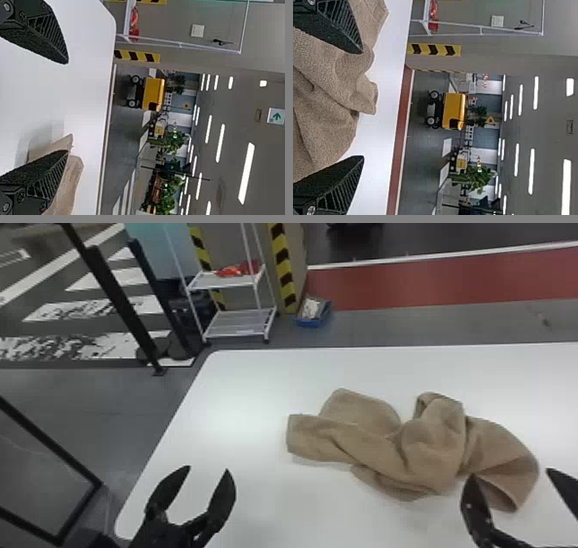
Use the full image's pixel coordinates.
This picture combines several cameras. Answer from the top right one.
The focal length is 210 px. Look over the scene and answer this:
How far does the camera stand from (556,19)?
2.065 m

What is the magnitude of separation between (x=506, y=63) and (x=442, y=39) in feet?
2.592

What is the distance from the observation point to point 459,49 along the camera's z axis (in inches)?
87.88

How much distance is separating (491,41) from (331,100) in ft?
6.978

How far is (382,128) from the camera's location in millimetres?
586

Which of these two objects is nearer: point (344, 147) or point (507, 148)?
point (344, 147)

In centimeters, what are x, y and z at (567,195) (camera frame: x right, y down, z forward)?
(226.2, 150.5, 349.7)

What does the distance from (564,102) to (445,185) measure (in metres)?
4.995

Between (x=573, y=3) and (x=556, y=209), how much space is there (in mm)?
3677

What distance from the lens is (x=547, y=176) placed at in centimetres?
469.7

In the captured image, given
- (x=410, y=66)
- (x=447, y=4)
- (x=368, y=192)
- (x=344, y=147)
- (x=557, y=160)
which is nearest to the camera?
(x=344, y=147)

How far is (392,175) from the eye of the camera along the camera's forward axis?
2828mm

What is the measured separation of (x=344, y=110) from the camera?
33.7cm

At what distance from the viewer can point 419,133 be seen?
3.997 metres

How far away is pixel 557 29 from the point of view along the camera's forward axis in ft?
6.709

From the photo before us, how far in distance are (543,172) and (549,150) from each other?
64.6 centimetres

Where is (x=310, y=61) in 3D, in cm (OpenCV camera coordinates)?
(-14.4, -5.3, 25.0)

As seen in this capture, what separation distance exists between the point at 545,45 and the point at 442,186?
5.939 metres

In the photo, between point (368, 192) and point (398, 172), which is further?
point (398, 172)

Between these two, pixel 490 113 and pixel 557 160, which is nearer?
pixel 557 160

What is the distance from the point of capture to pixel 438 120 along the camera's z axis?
14.344 ft

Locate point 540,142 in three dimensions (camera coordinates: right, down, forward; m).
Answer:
(2.775, 0.936, 5.439)

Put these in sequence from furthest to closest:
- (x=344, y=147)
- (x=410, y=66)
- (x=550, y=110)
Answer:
(x=550, y=110), (x=410, y=66), (x=344, y=147)
